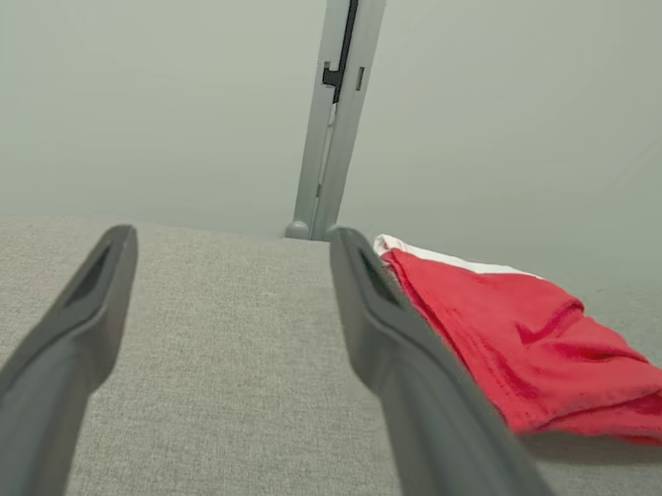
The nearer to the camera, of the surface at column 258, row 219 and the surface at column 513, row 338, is the surface at column 513, row 338.
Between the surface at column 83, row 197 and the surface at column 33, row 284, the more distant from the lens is the surface at column 83, row 197.
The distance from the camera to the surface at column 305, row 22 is 27.1 inches.
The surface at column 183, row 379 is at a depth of 11.2 inches.
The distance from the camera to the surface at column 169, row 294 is 14.0 inches.
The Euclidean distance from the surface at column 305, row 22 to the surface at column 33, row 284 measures 21.2 inches.
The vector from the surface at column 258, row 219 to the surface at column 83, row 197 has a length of 11.7 inches.
